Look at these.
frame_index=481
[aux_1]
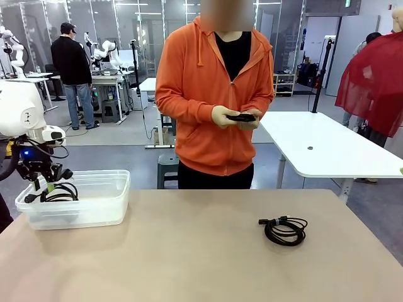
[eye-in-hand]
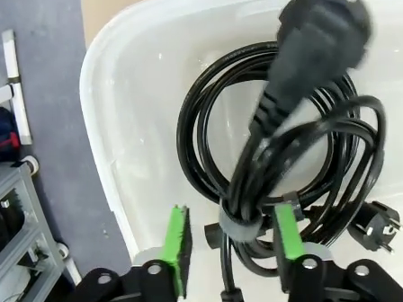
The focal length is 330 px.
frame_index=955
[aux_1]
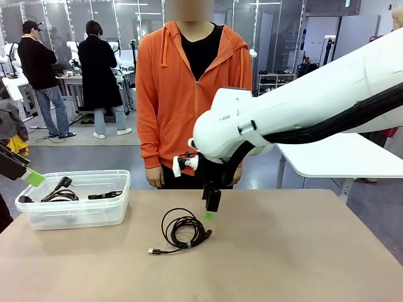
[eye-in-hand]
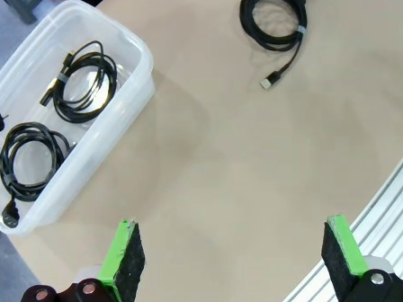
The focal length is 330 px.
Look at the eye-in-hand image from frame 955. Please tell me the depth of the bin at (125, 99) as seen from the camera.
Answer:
Roughly 16.2 inches from the viewpoint.
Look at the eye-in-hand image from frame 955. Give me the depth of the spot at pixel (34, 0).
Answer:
Depth: 67.8 inches.
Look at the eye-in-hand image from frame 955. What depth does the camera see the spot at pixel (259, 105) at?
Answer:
19.5 inches.
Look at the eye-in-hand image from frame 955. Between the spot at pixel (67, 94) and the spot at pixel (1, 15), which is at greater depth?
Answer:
It would be the spot at pixel (1, 15).
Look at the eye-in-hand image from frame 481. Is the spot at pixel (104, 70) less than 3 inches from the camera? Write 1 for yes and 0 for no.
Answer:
0
